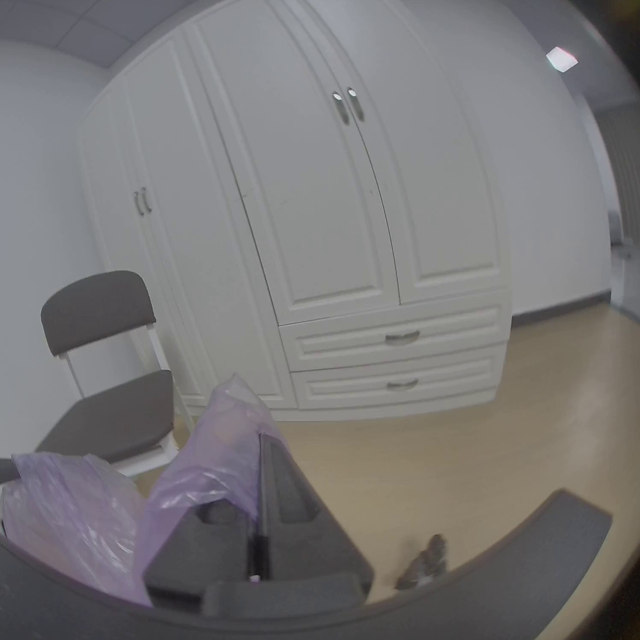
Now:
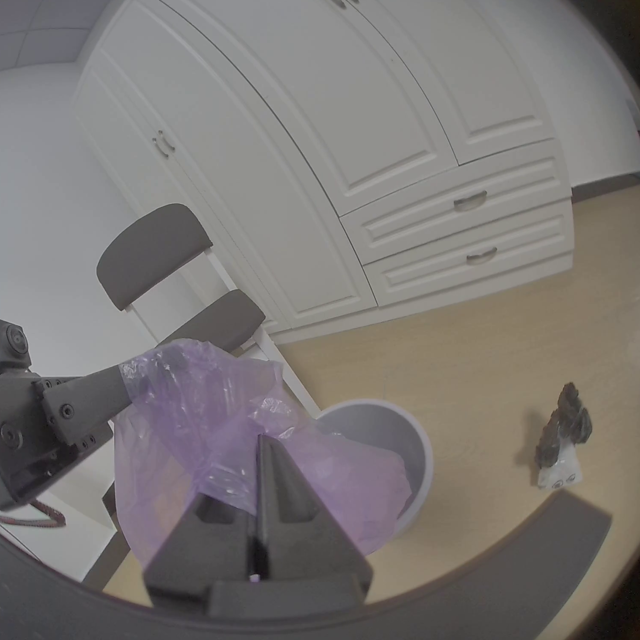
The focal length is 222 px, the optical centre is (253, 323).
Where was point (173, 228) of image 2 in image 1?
[122, 295]
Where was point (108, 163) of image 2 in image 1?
[90, 193]
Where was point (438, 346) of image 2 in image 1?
[344, 459]
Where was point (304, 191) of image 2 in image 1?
[253, 294]
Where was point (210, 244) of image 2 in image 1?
[153, 320]
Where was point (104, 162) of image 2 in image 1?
[88, 190]
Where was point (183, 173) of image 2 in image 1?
[152, 237]
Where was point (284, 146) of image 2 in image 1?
[246, 248]
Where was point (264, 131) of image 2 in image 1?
[233, 228]
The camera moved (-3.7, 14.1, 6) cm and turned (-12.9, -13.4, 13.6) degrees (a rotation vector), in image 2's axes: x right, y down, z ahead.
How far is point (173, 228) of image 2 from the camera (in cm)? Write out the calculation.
In image 1: (122, 295)
Lens distortion: too large to triangulate
Depth ≈ 63.4 cm
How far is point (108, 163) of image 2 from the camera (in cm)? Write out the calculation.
In image 1: (90, 193)
Lens distortion: too large to triangulate
Depth ≈ 82.9 cm
